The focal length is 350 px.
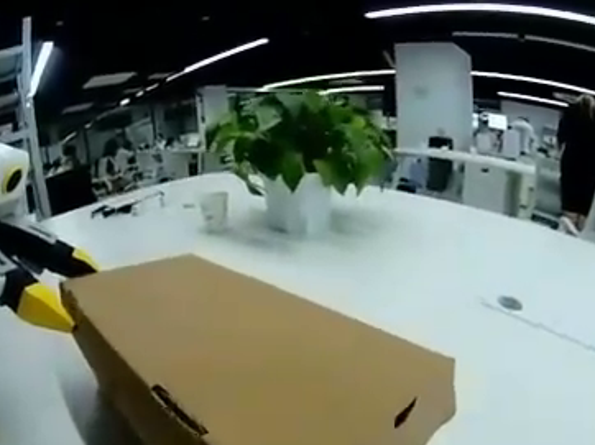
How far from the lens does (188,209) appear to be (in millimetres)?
1035

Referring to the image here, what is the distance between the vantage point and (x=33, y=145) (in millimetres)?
1565

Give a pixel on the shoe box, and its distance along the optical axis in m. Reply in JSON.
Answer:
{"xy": [250, 367], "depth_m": 0.139}

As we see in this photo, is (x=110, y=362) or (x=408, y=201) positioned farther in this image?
(x=408, y=201)

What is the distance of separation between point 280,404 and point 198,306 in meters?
0.106

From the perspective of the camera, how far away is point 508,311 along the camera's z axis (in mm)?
409

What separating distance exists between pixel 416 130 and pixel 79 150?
5.741 m

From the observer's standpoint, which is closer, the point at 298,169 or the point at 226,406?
the point at 226,406

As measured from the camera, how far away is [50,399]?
0.260m

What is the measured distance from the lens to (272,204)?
0.746 meters

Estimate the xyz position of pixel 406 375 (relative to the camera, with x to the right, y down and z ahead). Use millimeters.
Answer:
(50, 65, 139)

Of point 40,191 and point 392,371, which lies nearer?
point 392,371

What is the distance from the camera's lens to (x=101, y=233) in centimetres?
87.5

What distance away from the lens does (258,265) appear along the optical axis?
0.578 metres

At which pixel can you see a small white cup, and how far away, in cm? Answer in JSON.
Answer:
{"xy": [214, 209], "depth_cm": 77.1}

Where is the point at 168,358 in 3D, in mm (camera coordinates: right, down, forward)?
(-59, 61, 142)

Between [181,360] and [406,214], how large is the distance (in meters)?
0.818

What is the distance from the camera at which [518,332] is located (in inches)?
14.13

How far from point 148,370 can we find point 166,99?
686.4cm
